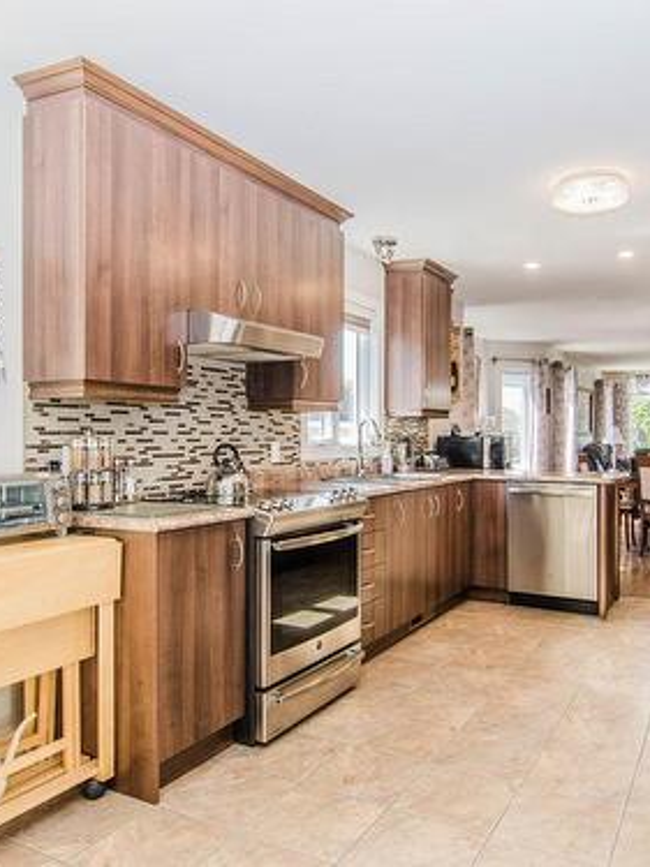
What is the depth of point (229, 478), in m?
3.107
